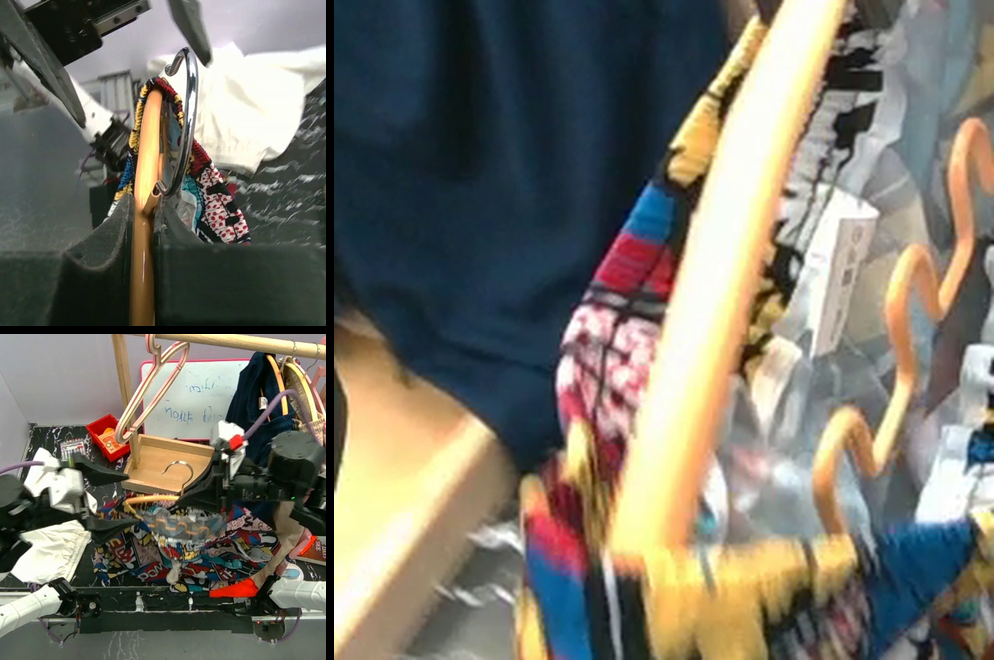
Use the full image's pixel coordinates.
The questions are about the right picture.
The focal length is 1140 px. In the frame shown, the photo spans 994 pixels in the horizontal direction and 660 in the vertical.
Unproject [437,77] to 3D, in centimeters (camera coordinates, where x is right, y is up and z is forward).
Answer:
(-11.2, 12.6, 56.2)

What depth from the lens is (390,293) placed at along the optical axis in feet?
2.220

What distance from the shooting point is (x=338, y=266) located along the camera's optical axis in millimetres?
690

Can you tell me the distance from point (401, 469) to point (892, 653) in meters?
0.546

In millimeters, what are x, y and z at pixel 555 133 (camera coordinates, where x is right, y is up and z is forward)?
(-55, 102, 581)

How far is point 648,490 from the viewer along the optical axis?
0.497 feet

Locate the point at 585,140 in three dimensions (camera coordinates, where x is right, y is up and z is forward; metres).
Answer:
(-0.040, 0.097, 0.578)

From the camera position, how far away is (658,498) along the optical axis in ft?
0.495

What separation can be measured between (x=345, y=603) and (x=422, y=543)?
1.99 inches

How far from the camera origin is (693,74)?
0.546 m

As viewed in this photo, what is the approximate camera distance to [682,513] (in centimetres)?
15.2

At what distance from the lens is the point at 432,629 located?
25.15 inches

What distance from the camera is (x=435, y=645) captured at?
63.2 cm

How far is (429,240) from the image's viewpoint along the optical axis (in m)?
0.664
